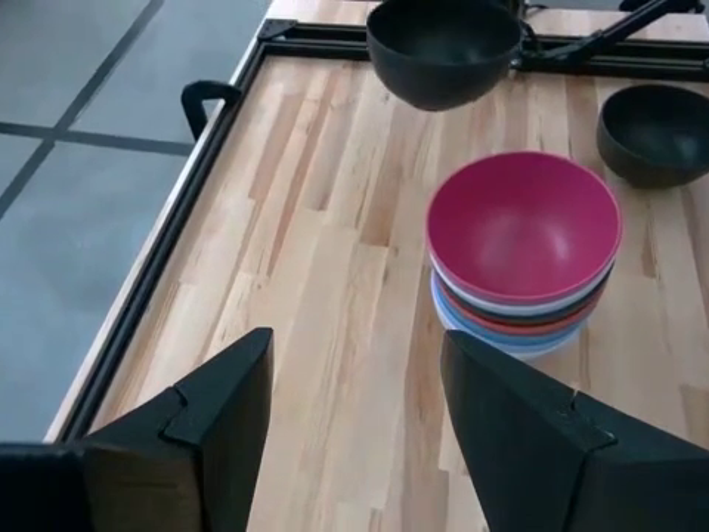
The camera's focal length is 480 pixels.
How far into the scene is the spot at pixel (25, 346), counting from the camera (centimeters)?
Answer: 150 cm
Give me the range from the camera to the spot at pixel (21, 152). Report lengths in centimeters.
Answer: 203 cm
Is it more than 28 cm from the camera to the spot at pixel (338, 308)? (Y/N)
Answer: Y
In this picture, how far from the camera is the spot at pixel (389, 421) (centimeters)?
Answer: 49 cm
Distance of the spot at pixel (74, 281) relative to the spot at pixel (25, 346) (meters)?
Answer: 0.27 m
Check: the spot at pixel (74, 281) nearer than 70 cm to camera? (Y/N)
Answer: N
